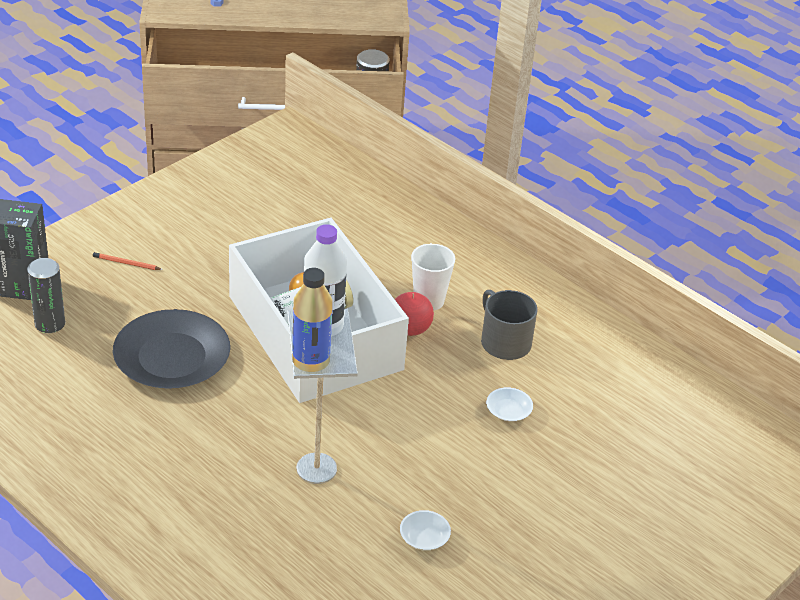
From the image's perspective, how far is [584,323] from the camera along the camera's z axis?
9.113ft

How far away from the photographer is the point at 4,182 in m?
4.323

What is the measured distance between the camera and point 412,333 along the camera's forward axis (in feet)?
8.838

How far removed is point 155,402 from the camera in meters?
2.558

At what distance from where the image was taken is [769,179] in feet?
14.980

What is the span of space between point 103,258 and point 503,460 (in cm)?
85.5

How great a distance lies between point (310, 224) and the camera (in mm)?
2753

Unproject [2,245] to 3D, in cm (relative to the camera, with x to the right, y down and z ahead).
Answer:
(-68.9, -9.5, 265.4)

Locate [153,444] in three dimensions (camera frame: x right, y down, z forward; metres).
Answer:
(-0.400, 0.235, 2.486)

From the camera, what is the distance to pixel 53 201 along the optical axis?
14.013ft

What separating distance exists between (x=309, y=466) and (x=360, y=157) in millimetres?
870

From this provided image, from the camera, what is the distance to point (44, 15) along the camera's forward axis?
5.012m

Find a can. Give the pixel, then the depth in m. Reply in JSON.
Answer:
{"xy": [46, 295], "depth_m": 2.607}

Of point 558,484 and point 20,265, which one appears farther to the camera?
point 20,265

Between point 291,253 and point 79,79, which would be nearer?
point 291,253

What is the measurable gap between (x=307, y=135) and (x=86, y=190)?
134.0 cm

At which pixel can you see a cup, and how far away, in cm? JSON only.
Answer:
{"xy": [432, 272], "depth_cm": 270.3}

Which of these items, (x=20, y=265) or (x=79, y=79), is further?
(x=79, y=79)

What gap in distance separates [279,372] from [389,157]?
64.1cm
